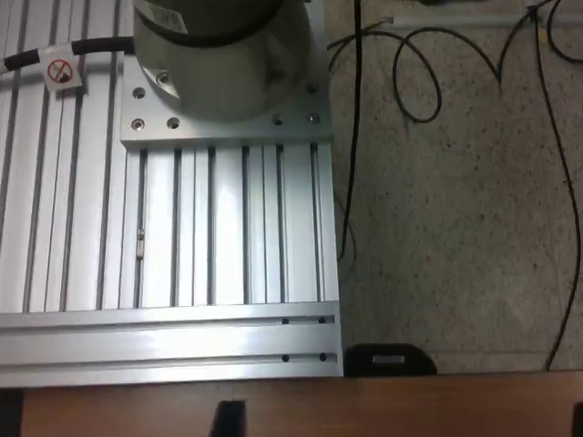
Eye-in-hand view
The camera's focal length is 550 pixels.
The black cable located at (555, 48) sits 1406 millimetres from the camera.
